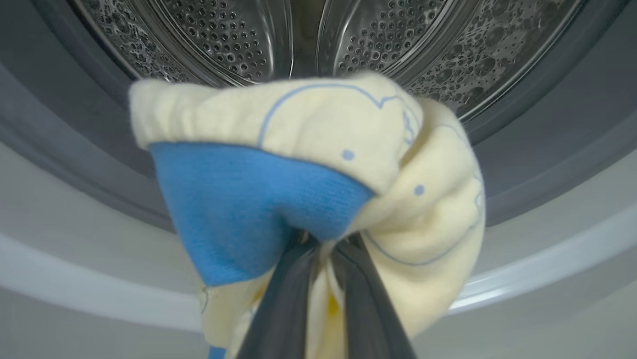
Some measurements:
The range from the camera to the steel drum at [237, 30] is 396 mm.
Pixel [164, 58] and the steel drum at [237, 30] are 111 mm apart.
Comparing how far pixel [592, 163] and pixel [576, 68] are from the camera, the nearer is pixel [592, 163].
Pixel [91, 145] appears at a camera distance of 102 mm.
